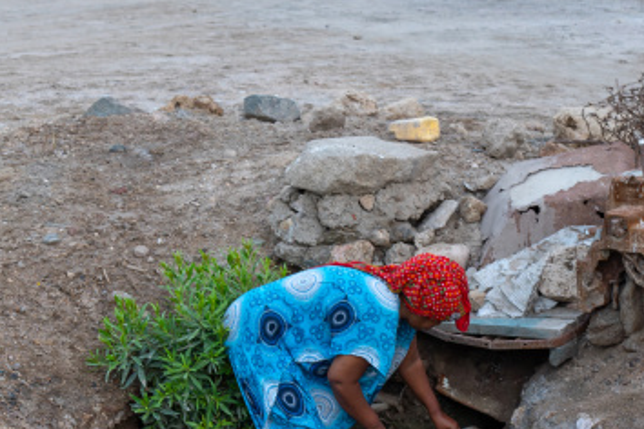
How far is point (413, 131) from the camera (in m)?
6.262
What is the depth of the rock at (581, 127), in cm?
625.0
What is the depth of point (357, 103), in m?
6.867
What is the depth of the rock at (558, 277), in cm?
491.8
